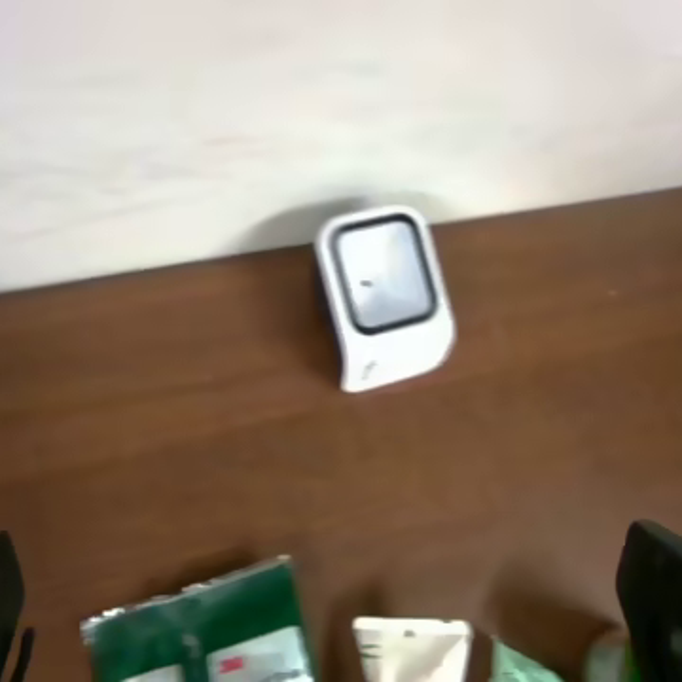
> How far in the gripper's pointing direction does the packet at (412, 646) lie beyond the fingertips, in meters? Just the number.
0.203
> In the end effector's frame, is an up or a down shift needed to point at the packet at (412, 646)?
down
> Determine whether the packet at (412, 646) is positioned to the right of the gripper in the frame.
yes
